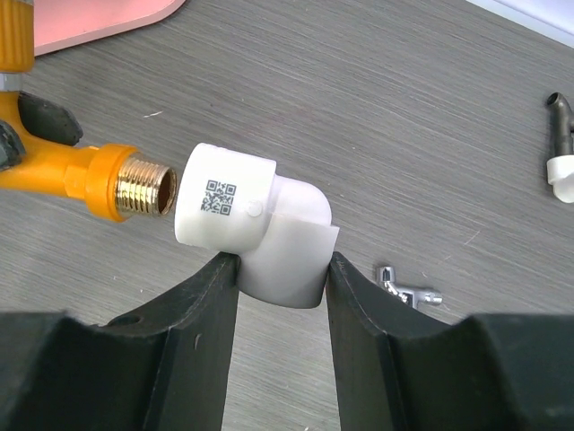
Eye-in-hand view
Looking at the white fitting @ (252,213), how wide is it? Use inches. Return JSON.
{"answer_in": 2.2}
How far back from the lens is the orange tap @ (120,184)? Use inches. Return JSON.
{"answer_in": 4.6}
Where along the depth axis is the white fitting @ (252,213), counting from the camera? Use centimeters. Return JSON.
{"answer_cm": 11.6}
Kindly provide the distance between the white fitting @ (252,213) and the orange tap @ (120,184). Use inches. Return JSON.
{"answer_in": 1.8}
